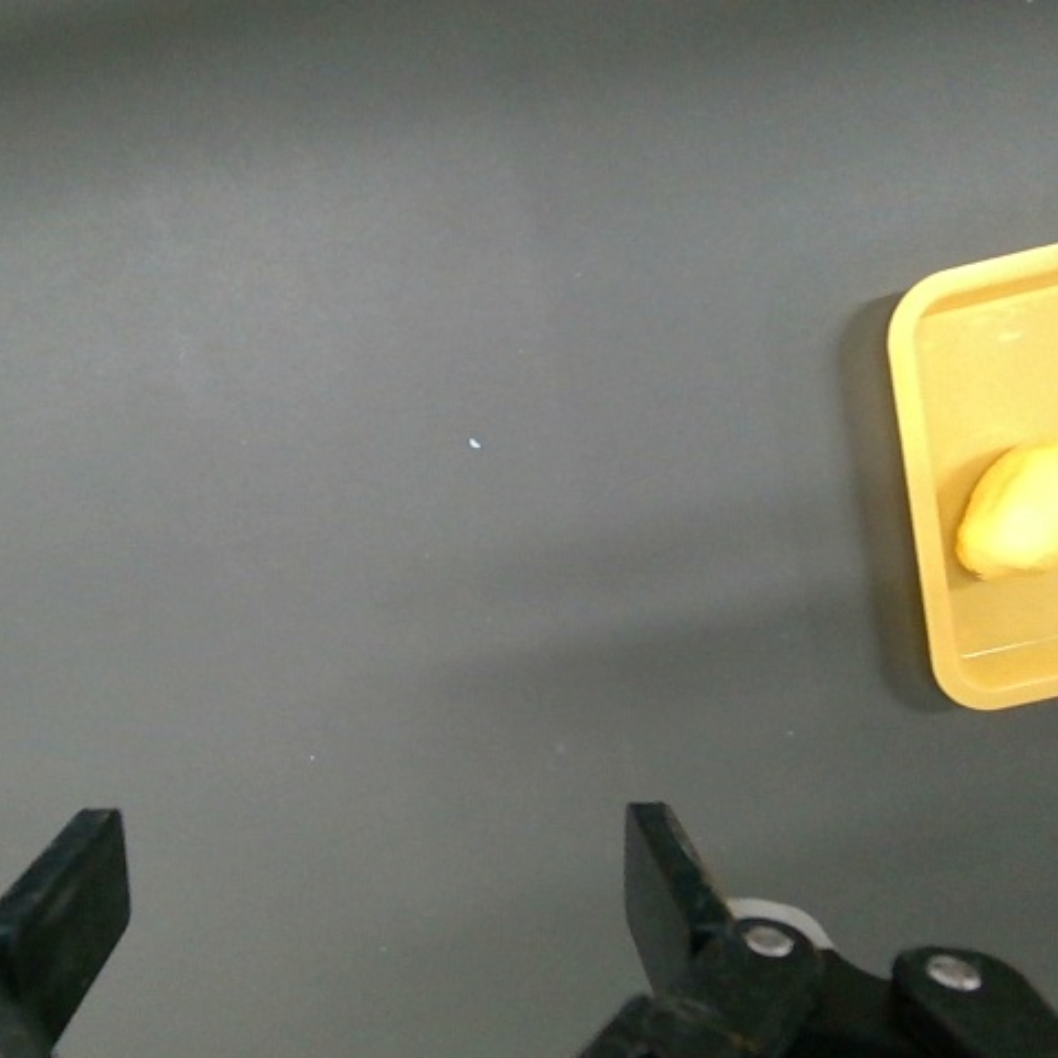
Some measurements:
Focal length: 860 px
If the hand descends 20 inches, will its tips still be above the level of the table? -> no
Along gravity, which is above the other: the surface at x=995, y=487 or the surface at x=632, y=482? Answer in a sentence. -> The surface at x=995, y=487 is higher.
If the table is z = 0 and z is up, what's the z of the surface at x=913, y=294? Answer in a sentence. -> It's 1.1 inches up.
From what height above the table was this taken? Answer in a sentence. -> The camera is at 20.4 inches.
